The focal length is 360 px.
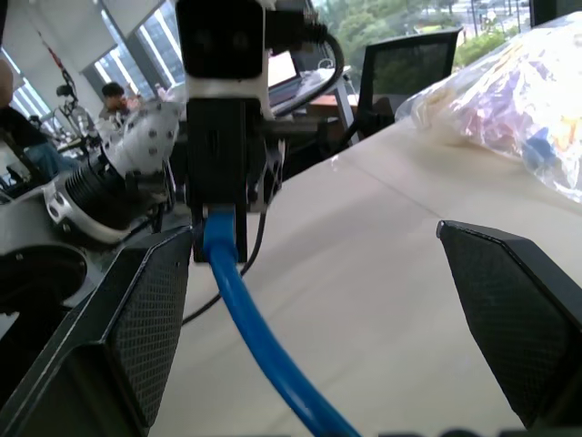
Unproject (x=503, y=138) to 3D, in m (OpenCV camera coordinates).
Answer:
(0.262, -0.096, 0.430)

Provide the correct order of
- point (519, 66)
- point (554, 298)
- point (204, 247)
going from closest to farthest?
1. point (554, 298)
2. point (204, 247)
3. point (519, 66)

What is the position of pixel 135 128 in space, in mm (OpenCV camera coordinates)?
(-105, -62, 247)

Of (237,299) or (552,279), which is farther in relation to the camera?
(237,299)

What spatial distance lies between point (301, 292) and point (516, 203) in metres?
0.246

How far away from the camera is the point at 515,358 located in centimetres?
7.1

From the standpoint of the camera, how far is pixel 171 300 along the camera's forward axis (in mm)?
81

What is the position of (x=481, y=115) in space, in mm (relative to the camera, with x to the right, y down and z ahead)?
(256, -135, 467)

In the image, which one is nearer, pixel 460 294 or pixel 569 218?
pixel 460 294

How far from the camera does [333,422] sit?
71 mm

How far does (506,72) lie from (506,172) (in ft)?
0.517

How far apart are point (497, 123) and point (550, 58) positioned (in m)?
0.111

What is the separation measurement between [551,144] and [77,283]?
1.584 feet

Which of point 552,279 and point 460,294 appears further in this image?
point 460,294

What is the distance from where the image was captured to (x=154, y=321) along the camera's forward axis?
2.82 inches

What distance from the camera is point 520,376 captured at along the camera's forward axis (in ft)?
0.227

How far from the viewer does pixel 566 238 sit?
12.13 inches

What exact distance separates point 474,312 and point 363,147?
24.61 inches

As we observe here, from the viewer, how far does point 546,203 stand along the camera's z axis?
349 mm

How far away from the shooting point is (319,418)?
0.236ft

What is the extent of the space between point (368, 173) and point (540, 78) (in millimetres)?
253

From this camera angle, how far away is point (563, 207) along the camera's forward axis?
336 millimetres

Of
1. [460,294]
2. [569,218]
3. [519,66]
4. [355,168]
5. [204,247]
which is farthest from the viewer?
[355,168]
